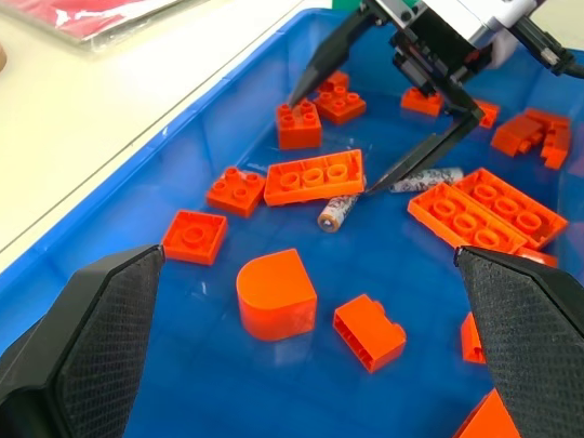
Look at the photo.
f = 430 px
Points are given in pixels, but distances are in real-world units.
1. Say how far point (41, 203) is from point (305, 188). Tell me briefly.
Around 172 millimetres, point to point.
2. Can you tell me which is farther away, point (479, 217) or point (281, 274)? Tell me briefly.
Point (479, 217).
3. Compute the norm of the vector from point (173, 190) to point (410, 109). Tell me briefly.
Estimated: 197 millimetres.
4. How far is point (281, 274) from point (479, 217)? Tell me briefly.
Estimated: 122 millimetres.
